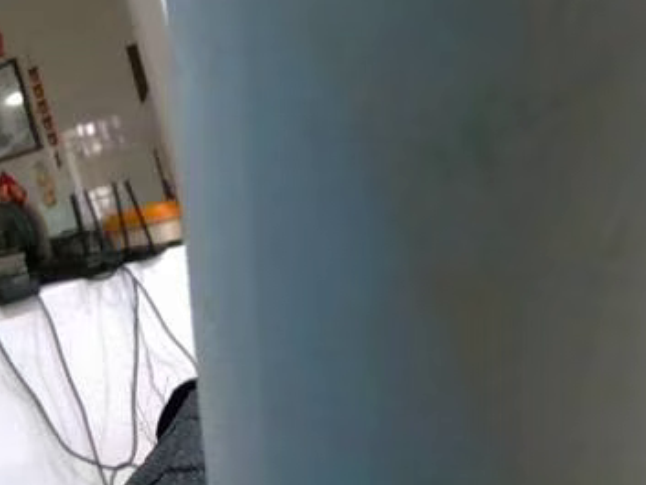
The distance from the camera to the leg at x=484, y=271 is 46 mm.
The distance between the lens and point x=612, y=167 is 43 mm.
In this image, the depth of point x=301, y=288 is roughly 49 mm.
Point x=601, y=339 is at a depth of 47 mm.
